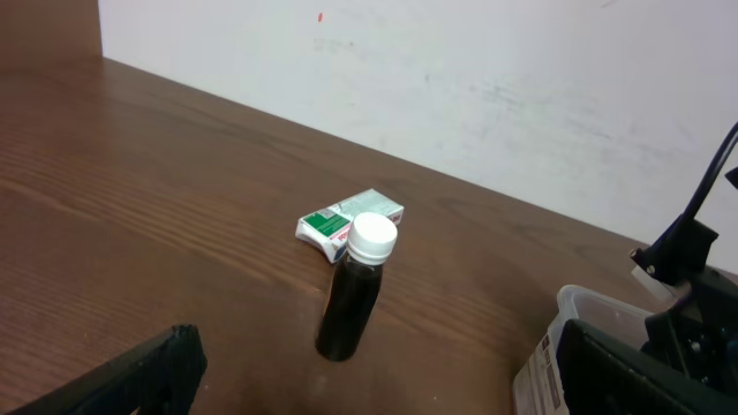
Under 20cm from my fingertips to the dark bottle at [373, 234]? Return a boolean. True
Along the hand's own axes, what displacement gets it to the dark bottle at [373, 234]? Right: 0.1cm, down: 4.4cm, forward: 12.9cm
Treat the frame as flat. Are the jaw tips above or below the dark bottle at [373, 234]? Below
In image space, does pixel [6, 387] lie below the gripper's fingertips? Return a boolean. True
